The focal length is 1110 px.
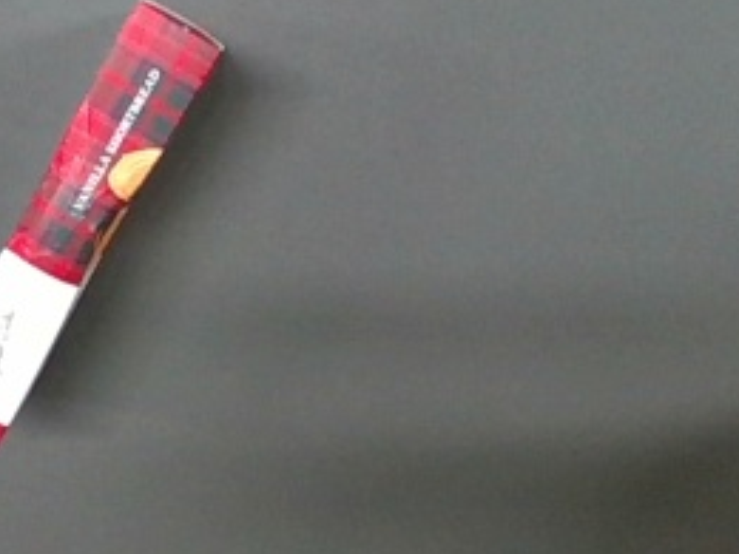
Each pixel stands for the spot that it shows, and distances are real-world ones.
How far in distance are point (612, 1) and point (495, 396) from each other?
0.206 meters

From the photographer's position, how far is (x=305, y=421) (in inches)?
23.02

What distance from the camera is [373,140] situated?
0.559 meters

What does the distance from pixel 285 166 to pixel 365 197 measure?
4.3cm

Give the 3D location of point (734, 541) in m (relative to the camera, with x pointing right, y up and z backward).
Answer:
(0.198, -0.147, -0.647)

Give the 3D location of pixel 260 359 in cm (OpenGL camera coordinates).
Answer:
(-5.8, -4.3, -57.3)

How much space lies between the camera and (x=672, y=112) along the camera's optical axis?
1.913 feet

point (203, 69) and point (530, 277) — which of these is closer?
point (203, 69)

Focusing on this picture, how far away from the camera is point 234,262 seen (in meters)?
0.560

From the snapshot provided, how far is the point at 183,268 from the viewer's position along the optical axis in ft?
1.825

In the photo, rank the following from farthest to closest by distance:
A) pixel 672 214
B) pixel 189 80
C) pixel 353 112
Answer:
1. pixel 672 214
2. pixel 353 112
3. pixel 189 80

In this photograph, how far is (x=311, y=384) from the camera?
1.906 feet

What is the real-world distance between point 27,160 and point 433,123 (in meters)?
0.202

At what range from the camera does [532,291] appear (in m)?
0.591

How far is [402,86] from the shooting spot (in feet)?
1.822

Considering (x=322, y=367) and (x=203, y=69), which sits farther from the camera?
(x=322, y=367)

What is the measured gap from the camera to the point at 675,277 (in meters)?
0.604

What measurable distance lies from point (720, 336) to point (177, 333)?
285 mm

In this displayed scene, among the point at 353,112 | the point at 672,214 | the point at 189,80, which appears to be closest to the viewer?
the point at 189,80

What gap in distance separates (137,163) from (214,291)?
11.6 cm

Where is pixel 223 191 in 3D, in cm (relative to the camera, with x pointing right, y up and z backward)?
(-7.4, 4.3, -55.1)

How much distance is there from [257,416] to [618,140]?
0.229 meters
